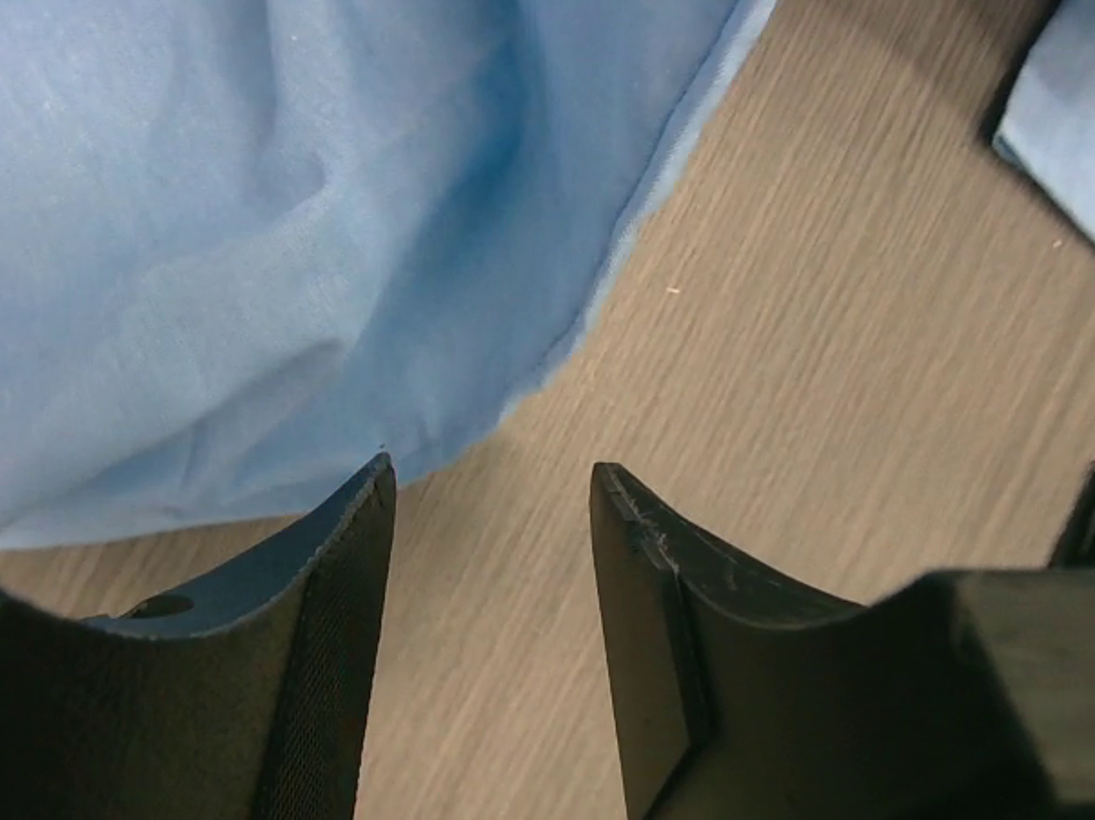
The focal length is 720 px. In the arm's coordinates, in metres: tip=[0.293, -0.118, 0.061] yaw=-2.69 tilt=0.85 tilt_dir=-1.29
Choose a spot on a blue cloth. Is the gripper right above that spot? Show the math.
Blue cloth: at (1045, 135)
Going straight down, the gripper lands at: (470, 449)
Error right in the image ≈ 0.188 m
Error up in the image ≈ 0.098 m
Image right, in the arm's axes = (cos(yaw), sin(yaw)) = (cos(-2.69), sin(-2.69)) = (-0.900, -0.436)
Image up, in the arm's axes = (-sin(yaw), cos(yaw)) = (0.436, -0.900)
Move = error right × image right + error up × image up = 0.188 × (-0.900, -0.436) + 0.098 × (0.436, -0.900) = (-0.126, -0.170) m
Target = tip + move = (0.293, -0.118) + (-0.126, -0.170) = (0.167, -0.288) m
Length of the move = √((-0.126)² + (-0.170)²) = 0.212 m
Lined up (within 0.02 m)? 0.212 ≥ 0.02, so no
